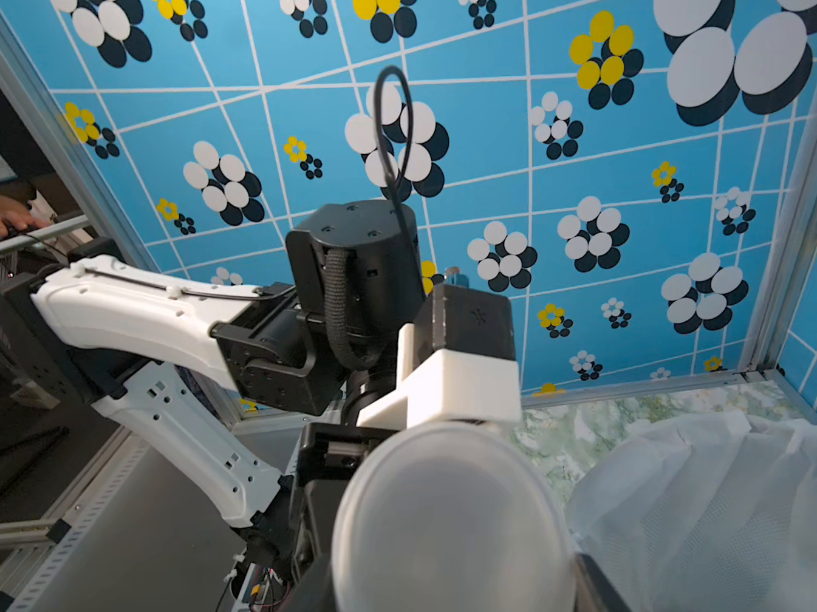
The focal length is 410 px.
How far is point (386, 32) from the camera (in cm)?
48.2
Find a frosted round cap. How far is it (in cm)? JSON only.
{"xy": [450, 543], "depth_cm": 9.2}
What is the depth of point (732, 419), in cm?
30.1
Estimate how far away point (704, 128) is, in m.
0.530
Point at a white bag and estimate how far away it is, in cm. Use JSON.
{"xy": [806, 574], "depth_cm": 31.0}
